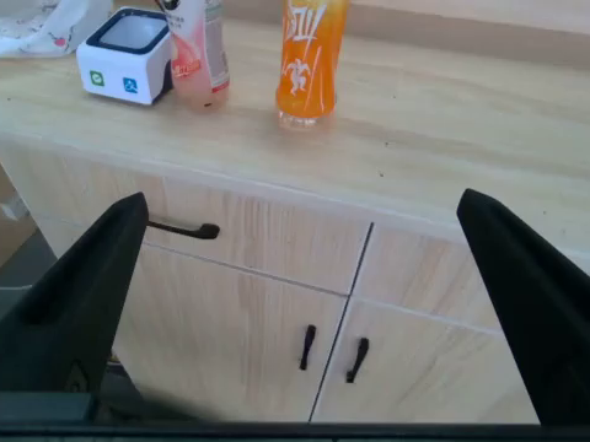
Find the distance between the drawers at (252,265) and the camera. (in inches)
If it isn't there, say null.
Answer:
19.0
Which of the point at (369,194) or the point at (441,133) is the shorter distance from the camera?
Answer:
point at (369,194)
